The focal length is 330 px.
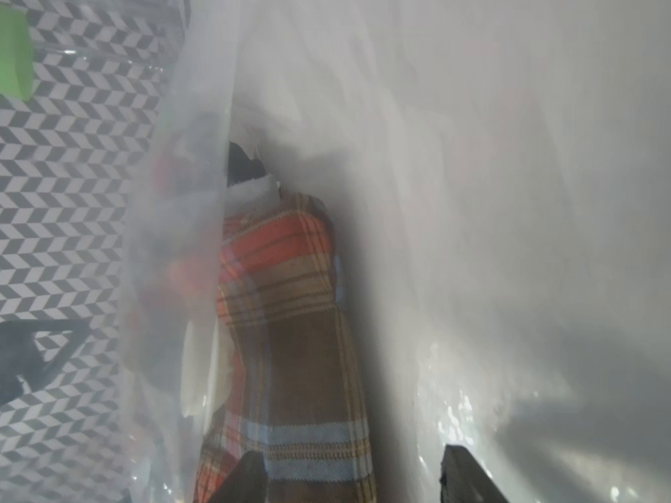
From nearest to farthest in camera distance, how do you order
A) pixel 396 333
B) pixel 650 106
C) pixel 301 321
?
pixel 650 106 < pixel 396 333 < pixel 301 321

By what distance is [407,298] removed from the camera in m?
0.12

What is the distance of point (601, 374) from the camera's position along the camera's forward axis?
0.07 m

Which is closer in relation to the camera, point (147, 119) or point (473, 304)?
point (473, 304)

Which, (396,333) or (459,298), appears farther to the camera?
(396,333)

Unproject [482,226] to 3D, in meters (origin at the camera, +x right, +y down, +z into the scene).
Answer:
(0.039, -0.006, 0.093)

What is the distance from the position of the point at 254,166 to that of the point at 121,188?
48.3 cm

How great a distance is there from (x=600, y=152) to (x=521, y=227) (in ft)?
0.07

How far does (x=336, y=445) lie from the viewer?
0.432ft

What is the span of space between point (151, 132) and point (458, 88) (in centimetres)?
63.3

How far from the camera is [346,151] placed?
0.459 ft

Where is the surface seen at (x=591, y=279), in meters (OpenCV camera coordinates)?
(0.053, 0.006, 0.074)

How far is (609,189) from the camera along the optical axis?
7.1cm

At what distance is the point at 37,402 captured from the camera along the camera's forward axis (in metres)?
0.50

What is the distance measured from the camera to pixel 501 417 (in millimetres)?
92

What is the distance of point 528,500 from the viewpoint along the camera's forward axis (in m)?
0.09

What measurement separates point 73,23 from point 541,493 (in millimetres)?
749

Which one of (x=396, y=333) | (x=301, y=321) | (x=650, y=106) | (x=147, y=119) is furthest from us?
(x=147, y=119)

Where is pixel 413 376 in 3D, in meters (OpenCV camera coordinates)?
(0.027, 0.041, 0.117)

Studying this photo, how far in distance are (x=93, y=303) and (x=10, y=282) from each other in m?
0.12

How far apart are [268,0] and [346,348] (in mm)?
177

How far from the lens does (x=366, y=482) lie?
129 mm

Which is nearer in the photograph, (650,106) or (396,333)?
(650,106)
